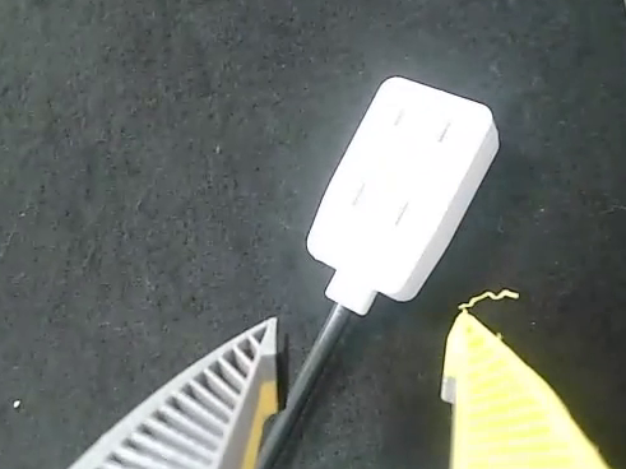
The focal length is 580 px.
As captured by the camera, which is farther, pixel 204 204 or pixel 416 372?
pixel 204 204

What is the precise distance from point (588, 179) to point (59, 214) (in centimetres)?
16.2

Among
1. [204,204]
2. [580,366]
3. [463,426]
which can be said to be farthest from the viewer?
[204,204]

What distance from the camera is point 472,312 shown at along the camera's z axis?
0.143m

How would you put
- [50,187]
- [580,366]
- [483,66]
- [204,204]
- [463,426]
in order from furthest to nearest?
[50,187]
[204,204]
[483,66]
[580,366]
[463,426]

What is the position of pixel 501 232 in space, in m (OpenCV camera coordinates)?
(0.047, 0.000, 0.145)

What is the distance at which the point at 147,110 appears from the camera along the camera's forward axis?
0.633 ft

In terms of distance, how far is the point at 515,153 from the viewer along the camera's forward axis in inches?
5.83

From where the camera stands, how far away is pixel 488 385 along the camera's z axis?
0.104 metres

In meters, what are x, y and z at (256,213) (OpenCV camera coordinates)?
(-0.016, -0.006, 0.170)

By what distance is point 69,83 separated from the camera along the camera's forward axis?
0.208m

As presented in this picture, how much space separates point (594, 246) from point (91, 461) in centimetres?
11.6

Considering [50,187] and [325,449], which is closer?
[325,449]

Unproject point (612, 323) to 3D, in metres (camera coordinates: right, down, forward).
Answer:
(0.068, 0.020, 0.132)

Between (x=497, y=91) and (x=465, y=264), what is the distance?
4.7 centimetres

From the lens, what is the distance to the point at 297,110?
17.3cm

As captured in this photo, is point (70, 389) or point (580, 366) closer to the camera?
point (580, 366)

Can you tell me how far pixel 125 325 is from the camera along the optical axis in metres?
0.178

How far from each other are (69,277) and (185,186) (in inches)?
1.95

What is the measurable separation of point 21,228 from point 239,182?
0.084 m

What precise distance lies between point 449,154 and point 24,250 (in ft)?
0.481

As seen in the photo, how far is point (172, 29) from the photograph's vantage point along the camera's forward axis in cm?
19.7

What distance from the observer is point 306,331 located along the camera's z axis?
157 mm
